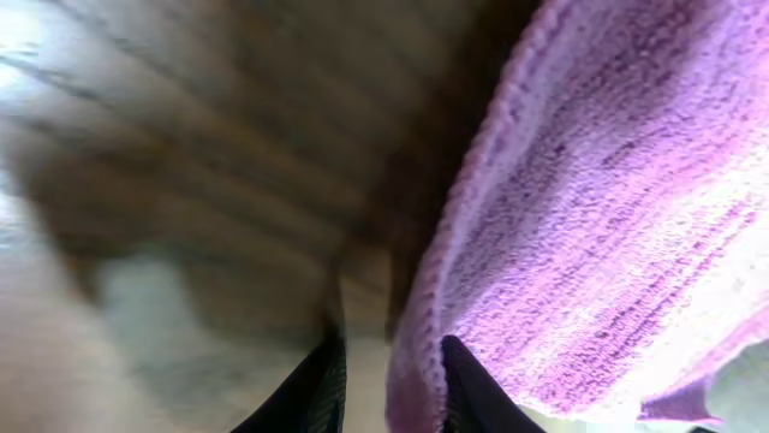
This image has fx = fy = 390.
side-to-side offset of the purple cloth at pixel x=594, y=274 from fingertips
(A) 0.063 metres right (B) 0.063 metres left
(A) 0.063 metres right
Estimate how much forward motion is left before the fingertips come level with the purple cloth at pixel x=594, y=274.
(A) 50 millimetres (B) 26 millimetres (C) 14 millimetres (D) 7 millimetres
(B) 26 millimetres
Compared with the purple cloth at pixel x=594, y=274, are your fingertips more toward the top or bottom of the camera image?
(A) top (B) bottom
(B) bottom
